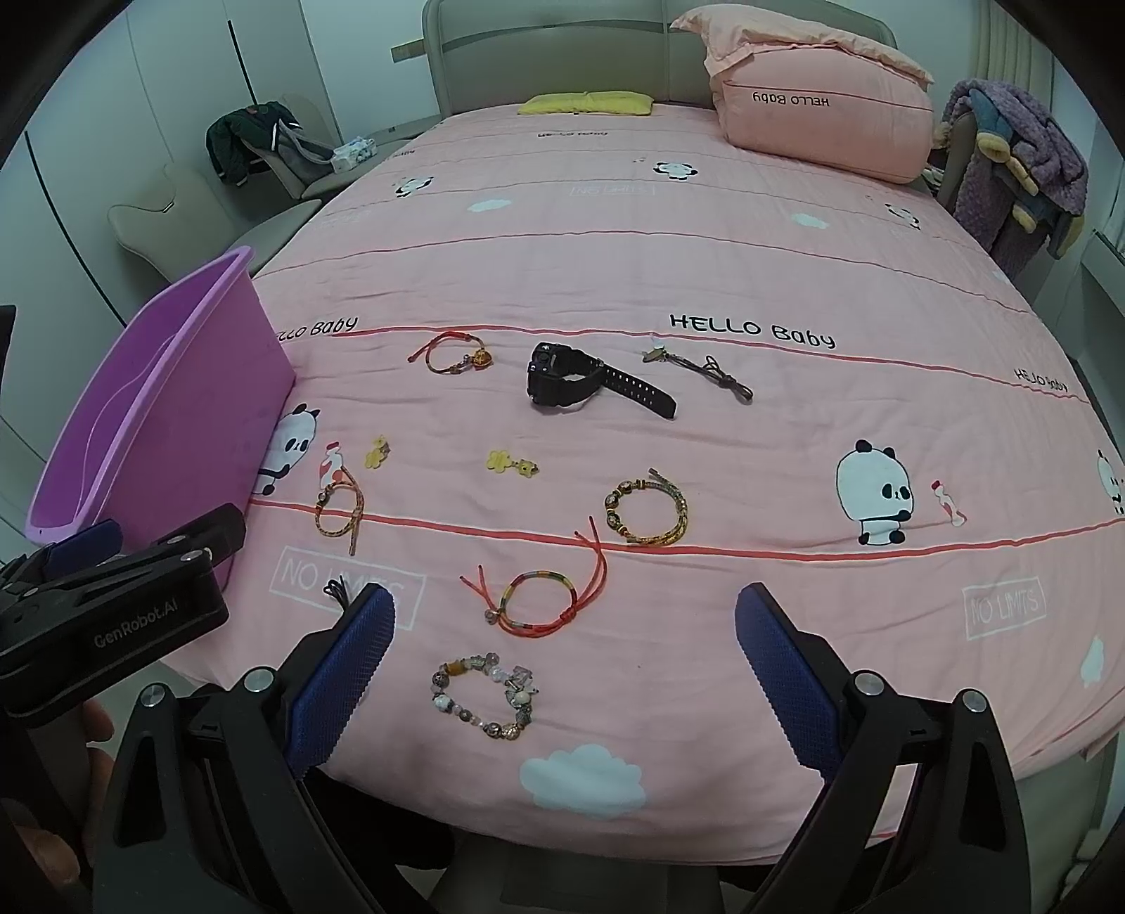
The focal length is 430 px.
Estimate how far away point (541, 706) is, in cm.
25.4
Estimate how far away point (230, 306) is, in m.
0.308
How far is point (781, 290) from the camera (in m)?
0.468
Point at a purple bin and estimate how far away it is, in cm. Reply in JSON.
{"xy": [224, 379], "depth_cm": 31.7}
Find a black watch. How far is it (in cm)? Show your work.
Pixel: (556, 363)
Endpoints: (528, 372), (655, 387)
Size in pixels = √((655 − 528)² + (387 − 372)²) = 128 px
Real size ≈ 11.2 cm
Distance from the camera = focal length × real size / size in pixels = 430 × 11.2 / 128 = 37.6 cm
